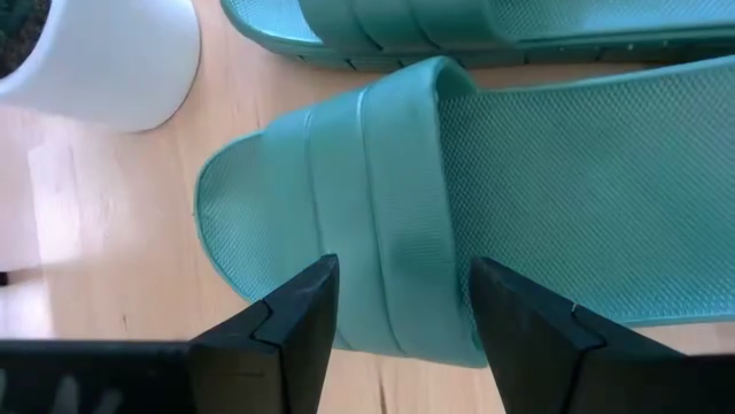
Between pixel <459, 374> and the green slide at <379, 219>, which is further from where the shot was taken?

pixel <459, 374>

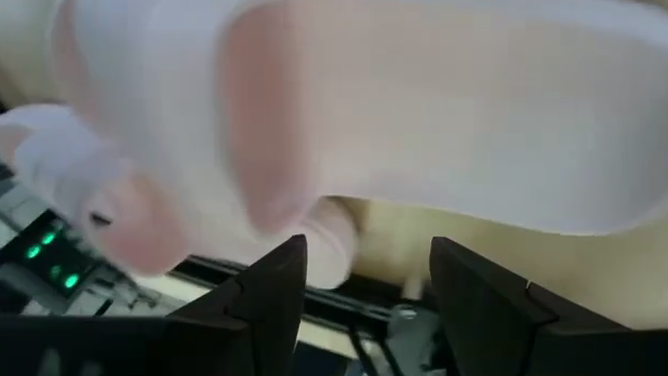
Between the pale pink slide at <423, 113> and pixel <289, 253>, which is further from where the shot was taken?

the pale pink slide at <423, 113>

